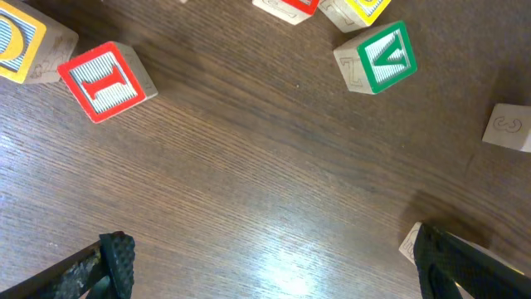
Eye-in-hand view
fingertip move to the cube at x=375, y=57: 61 mm right, 53 mm up, 85 mm forward
lateral correction for the yellow corner block at x=22, y=31: left
the yellow corner block at x=22, y=31 offset from fingertips along pointing direction: 57 mm
